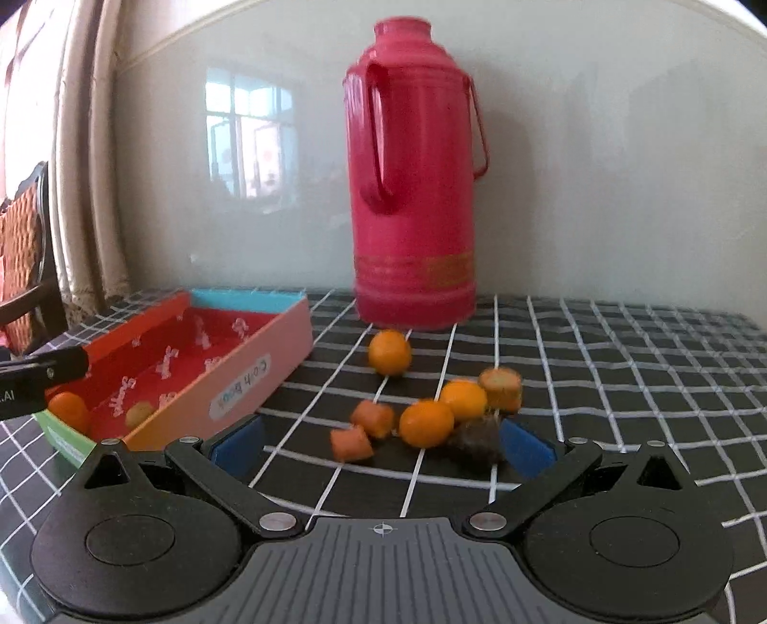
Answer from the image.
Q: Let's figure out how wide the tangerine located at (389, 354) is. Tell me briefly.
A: Around 3.5 cm, I'd say.
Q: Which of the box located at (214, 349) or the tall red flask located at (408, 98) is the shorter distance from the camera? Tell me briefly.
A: Looks like the tall red flask.
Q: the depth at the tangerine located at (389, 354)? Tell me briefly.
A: Estimated at 28.5 cm.
